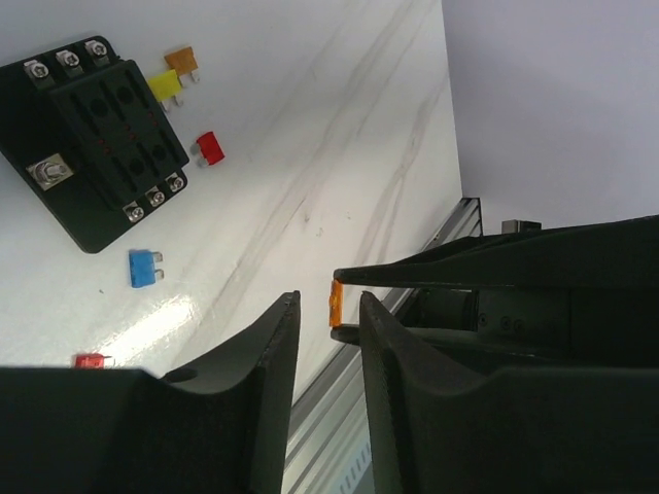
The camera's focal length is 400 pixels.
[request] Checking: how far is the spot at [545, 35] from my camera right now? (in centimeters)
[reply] about 54.4cm
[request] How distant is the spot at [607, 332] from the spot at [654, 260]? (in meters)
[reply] about 0.034m
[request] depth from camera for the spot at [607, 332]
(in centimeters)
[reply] about 13.9cm
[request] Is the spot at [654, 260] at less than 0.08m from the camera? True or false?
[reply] false
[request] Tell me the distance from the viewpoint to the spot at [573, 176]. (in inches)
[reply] about 24.5in
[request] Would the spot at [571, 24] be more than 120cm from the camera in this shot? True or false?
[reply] false
